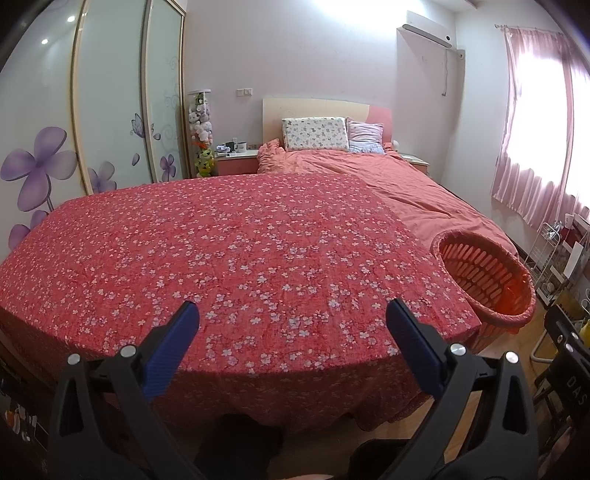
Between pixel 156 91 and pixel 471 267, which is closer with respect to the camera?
pixel 471 267

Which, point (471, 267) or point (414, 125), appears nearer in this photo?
point (471, 267)

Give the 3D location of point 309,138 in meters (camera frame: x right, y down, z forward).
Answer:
(0.156, -0.991, 2.015)

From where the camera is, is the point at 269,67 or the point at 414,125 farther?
the point at 414,125

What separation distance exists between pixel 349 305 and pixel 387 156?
220.7 cm

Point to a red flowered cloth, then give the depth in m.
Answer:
(228, 255), 0.321 m

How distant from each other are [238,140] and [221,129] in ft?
0.75

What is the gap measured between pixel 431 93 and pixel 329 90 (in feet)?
4.61

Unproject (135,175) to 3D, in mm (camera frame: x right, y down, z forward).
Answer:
(-1098, -465, 1253)

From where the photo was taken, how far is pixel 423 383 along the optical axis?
0.07 m

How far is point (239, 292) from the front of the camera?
10.37 inches

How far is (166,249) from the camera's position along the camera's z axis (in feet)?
1.07

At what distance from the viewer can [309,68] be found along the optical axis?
1.85 m

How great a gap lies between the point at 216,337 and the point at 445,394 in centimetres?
21.1

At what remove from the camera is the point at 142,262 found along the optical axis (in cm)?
29.6

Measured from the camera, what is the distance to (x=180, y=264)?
0.30 meters

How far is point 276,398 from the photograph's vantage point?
8.40 inches

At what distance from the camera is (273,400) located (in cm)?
21.5
